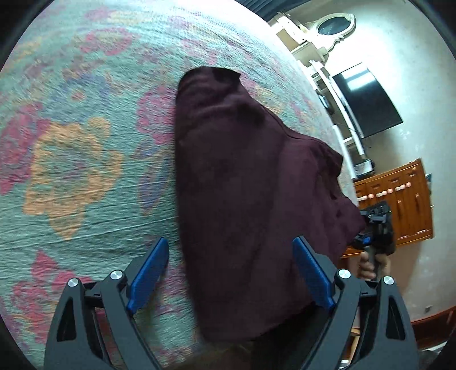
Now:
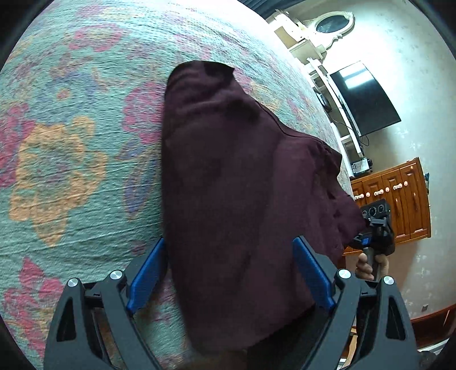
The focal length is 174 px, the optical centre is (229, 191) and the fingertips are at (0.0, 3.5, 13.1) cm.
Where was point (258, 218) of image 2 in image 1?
[264, 216]
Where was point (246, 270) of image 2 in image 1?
[251, 268]
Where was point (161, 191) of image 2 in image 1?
[175, 188]
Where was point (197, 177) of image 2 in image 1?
[207, 177]
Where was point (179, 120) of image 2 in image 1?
[191, 123]
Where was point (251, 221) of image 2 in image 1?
[258, 219]
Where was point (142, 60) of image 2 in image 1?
[153, 65]
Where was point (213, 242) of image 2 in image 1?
[221, 240]
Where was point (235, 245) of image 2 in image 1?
[241, 243]
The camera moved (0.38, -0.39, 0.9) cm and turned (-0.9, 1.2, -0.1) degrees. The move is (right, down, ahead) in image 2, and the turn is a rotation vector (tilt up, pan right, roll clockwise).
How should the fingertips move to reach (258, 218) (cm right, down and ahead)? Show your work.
Same point in image 1: (264, 216)
Lens distortion: small
Corrected for the turn = (264, 216) rotated by (0.9, -1.2, 0.1) degrees = (260, 213)
Parallax in y = 213 − 218 = -5 px, too small to triangulate
Depth by eye ≈ 14.6 cm
Right of the camera = (x − centre x) × depth ÷ focal length = (258 − 229) × 14.6 ÷ 174 = 2.4 cm
Down from the camera = (y − centre y) × depth ÷ focal length = (218 − 191) × 14.6 ÷ 174 = 2.3 cm
From the fingertips = (right, down, depth) − fingertips = (2.4, 2.3, 14.6) − (0.0, 3.5, 13.1) = (2.4, -1.2, 1.5) cm
Between the fingers? no
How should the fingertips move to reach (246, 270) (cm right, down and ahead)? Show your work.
Same point in image 1: (251, 268)
Lens distortion: small
Corrected for the turn = (251, 268) rotated by (0.9, -1.2, 0.1) degrees = (247, 265)
Parallax in y = 265 − 270 = -5 px, too small to triangulate
Depth by eye ≈ 12.8 cm
Right of the camera ≈ 1.4 cm
Down from the camera ≈ 6.3 cm
From the fingertips = (right, down, depth) − fingertips = (1.4, 6.3, 12.8) − (0.0, 3.5, 13.1) = (1.4, 2.8, -0.3) cm
Between the fingers? no
